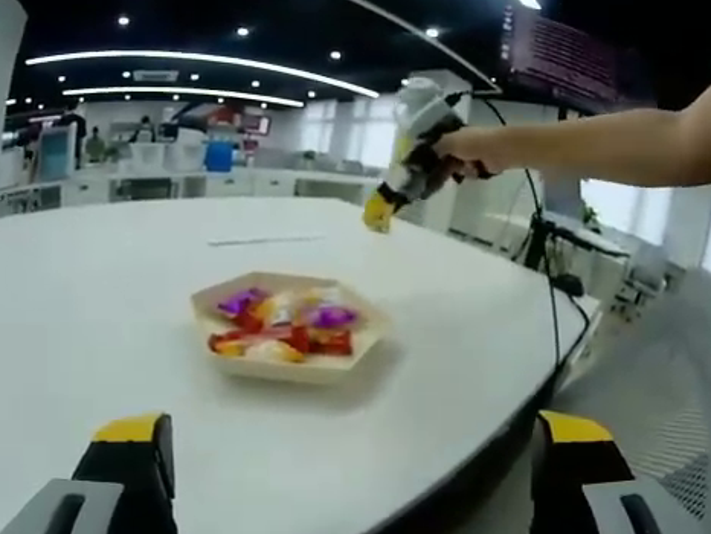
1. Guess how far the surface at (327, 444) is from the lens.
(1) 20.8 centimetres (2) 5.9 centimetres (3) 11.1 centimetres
1
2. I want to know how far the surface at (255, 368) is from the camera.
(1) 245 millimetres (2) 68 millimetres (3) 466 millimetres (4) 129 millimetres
1
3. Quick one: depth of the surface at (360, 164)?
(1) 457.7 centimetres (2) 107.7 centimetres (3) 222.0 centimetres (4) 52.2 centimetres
1
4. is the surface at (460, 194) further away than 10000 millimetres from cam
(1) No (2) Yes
1
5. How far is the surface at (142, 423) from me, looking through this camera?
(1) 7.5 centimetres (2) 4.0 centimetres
1
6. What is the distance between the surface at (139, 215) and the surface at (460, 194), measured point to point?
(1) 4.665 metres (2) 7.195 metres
1
